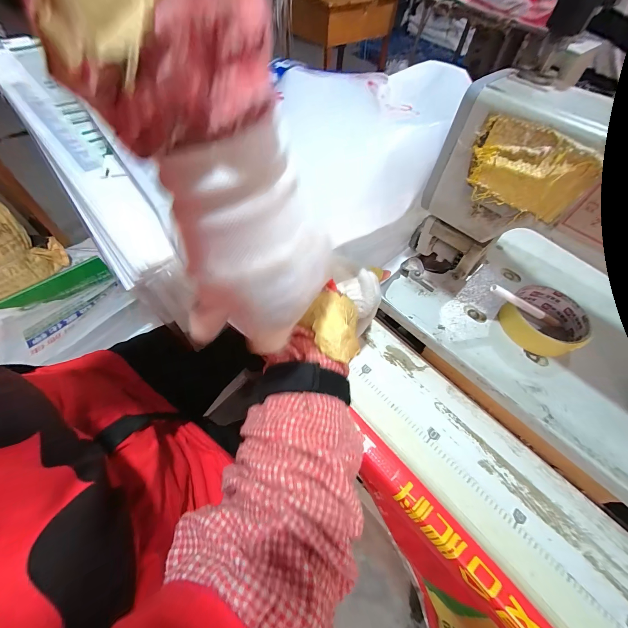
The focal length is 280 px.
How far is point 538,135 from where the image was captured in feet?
0.70

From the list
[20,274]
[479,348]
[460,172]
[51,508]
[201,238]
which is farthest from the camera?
[20,274]

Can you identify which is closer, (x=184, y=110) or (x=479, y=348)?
(x=184, y=110)

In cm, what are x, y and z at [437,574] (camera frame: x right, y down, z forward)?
(21.4, 45.3, 49.4)

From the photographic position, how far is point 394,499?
0.950 ft

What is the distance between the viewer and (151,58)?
0.239 ft

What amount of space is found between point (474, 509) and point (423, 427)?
8.2 centimetres

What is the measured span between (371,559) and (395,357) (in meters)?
0.90

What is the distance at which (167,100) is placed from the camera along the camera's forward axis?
0.08 meters

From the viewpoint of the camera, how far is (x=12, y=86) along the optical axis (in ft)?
2.00

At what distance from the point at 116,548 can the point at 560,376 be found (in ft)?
1.35

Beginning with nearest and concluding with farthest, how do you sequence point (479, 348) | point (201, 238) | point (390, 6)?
1. point (201, 238)
2. point (479, 348)
3. point (390, 6)

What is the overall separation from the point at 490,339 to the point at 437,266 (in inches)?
4.75

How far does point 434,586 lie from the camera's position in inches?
20.10

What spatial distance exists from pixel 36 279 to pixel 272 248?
1.38m

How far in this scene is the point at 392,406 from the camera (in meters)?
0.33

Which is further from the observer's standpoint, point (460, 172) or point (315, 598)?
point (460, 172)

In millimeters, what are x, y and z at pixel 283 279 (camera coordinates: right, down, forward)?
(-15, -16, 136)

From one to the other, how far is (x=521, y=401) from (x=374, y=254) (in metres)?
0.24

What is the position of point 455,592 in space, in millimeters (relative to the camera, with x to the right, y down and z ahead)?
(226, 446, 455)

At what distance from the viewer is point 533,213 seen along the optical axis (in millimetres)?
241

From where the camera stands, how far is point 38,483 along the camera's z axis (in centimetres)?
16.3

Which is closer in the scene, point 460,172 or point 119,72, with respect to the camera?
point 119,72
